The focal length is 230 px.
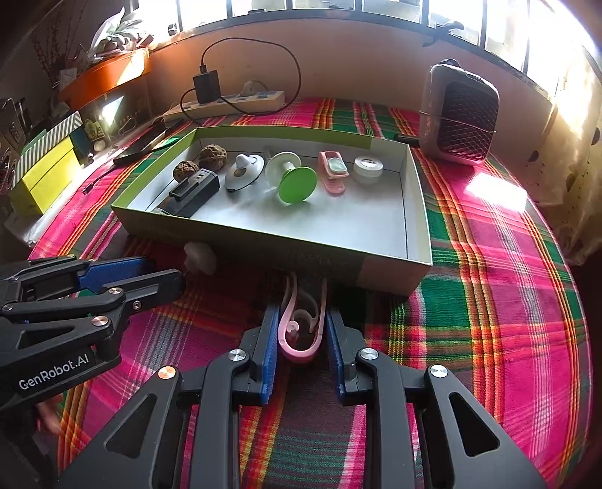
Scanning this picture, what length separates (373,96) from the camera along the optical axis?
1.304ft

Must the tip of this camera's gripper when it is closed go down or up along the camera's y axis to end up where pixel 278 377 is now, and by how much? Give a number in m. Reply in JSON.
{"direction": "down", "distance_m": 0.029}

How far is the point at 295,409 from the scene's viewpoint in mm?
97

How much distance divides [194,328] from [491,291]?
0.21m

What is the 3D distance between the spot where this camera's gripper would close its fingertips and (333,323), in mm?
33

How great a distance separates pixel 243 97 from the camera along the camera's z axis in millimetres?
361

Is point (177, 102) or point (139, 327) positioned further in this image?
point (177, 102)

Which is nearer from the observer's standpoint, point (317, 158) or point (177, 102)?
point (317, 158)

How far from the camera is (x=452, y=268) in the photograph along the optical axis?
5.70 inches

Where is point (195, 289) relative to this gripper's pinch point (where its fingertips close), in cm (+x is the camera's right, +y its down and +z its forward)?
(-7.0, -1.2, 1.2)

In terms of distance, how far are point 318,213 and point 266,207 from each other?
0.04 meters

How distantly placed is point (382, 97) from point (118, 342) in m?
0.55

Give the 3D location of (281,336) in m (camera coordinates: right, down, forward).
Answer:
(-0.008, 0.039, 0.103)

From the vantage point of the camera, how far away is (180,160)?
0.22 m

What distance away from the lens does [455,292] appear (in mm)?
134

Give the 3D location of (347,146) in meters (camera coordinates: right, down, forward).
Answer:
(0.048, -0.106, 0.212)

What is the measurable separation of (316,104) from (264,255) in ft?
1.28

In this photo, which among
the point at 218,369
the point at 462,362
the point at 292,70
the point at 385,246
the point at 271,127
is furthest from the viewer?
the point at 292,70

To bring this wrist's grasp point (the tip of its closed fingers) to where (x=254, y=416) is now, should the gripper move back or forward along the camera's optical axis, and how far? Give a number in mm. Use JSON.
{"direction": "back", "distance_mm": 35}

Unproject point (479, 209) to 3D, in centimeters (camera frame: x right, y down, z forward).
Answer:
(19.4, -4.6, 19.0)

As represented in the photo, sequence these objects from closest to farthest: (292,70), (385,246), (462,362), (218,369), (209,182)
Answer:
(218,369) < (462,362) < (385,246) < (209,182) < (292,70)

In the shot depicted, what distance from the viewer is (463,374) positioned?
9.8 centimetres

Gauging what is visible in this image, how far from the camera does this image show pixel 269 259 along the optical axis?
0.14m

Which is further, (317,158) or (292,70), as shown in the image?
(292,70)

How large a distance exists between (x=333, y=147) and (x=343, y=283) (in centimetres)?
14.8

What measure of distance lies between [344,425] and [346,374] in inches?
1.94

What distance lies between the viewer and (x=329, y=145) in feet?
0.71
